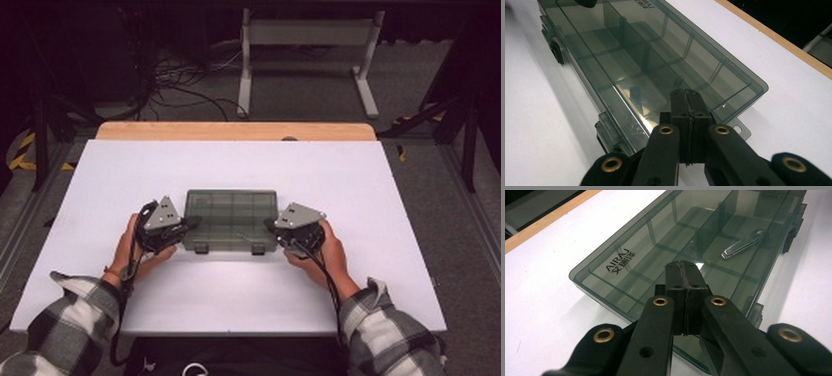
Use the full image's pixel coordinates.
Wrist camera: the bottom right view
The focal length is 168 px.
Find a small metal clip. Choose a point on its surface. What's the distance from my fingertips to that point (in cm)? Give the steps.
Where the fingertips would meet: at (683, 286), depth ≈ 11.2 cm
Small metal clip: at (742, 244), depth ≈ 18.5 cm
Ahead = object depth - fingertip depth = 18.5 - 11.2 = 7.3 cm
Right of the fingertips ≈ 7.2 cm
Down from the fingertips ≈ -4.4 cm
Straight-line distance = sqrt(ahead^2 + right^2 + down^2) = sqrt(7.3^2 + 7.2^2 + (-4.4)^2) = 11.2 cm
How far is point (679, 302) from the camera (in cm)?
8.8
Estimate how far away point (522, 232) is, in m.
0.336
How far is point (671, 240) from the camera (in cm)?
21.2
